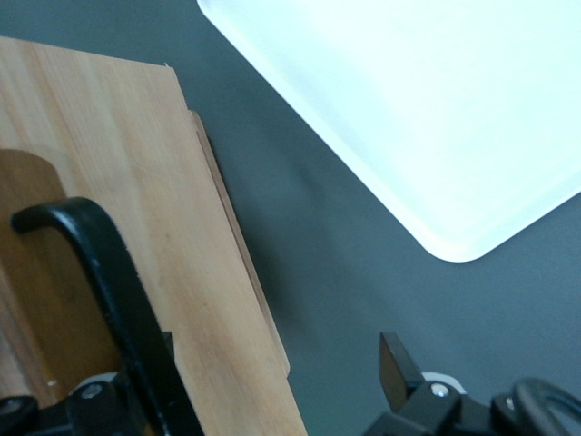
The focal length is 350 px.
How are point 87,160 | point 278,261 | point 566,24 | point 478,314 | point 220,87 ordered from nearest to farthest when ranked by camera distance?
point 87,160
point 566,24
point 478,314
point 220,87
point 278,261

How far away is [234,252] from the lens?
0.733ft

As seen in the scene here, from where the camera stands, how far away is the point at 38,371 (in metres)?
0.114

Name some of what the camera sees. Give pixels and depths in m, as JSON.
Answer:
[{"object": "handle", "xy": [110, 291], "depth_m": 0.105}]

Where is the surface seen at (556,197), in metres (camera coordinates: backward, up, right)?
(-0.277, 0.017, 0.210)

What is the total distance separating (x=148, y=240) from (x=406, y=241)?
249 millimetres

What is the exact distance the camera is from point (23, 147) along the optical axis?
5.12 inches

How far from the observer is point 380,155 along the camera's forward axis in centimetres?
32.5

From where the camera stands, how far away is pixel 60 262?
0.129 m

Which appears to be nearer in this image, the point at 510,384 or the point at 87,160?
the point at 87,160

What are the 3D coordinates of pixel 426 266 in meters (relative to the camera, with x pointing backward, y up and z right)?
(-0.339, -0.047, 0.128)

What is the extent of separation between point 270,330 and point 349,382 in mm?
113

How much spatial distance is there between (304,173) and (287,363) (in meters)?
0.245

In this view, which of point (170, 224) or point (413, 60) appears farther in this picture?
point (413, 60)

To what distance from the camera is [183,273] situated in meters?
0.180

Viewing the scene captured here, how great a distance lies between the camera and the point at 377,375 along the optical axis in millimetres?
398

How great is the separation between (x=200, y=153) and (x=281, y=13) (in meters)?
0.190

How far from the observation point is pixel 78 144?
0.492 ft
